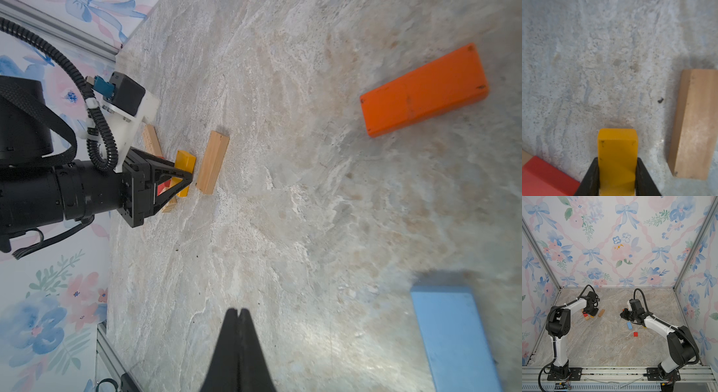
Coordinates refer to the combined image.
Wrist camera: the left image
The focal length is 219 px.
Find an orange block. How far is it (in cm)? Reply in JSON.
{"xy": [422, 90], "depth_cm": 14.3}
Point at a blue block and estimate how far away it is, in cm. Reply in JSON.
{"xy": [453, 338], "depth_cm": 13.0}
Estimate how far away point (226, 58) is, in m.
0.29
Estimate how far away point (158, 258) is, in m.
0.40
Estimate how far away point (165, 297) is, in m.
0.38
